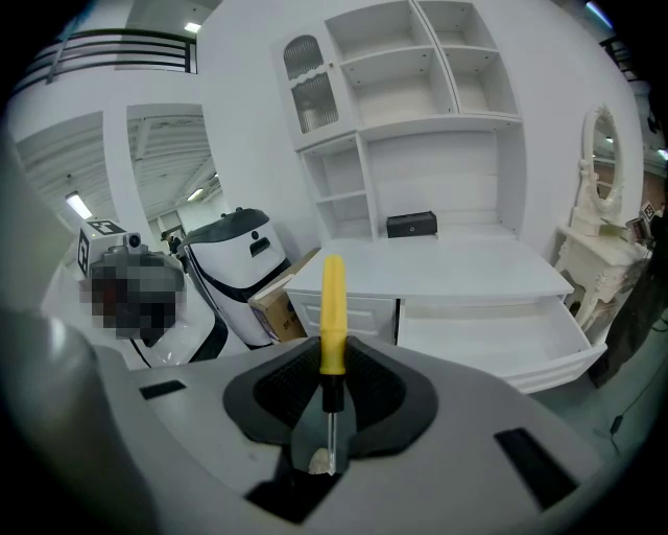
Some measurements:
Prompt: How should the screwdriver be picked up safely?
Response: Grip it firmly by its handle and keep the metal tip pointed away from people.

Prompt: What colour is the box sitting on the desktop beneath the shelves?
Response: Black

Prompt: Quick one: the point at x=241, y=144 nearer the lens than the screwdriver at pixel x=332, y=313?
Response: No

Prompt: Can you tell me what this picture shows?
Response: A gripper's view of a screwdriver held in front of a white desk with shelves and an open drawer, with a white dressing table and mirror off to the right.

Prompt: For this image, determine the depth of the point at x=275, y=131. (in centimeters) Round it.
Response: 84 cm

